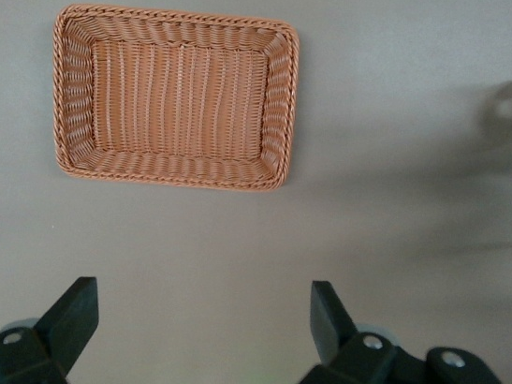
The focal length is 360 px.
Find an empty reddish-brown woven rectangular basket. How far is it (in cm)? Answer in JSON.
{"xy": [176, 96], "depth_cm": 57.4}
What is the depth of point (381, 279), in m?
0.635
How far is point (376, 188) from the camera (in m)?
0.607
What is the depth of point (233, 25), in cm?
50.6
